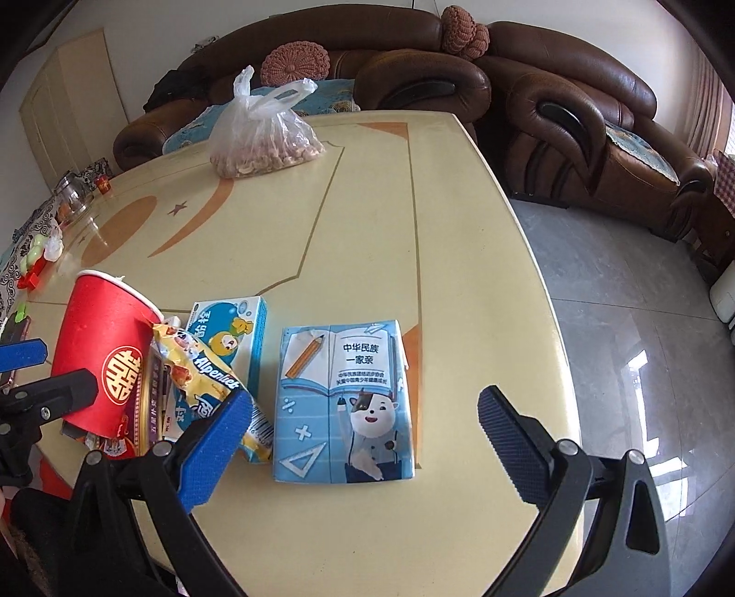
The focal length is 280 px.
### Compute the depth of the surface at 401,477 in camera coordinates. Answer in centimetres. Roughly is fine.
About 10 cm.

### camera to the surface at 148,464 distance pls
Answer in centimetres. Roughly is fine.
About 5 cm.

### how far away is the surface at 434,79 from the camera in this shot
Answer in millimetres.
About 692 mm.

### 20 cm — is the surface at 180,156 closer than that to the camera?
No.

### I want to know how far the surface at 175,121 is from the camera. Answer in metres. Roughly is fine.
About 0.98 m.

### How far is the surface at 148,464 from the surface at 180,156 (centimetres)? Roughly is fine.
About 76 cm.

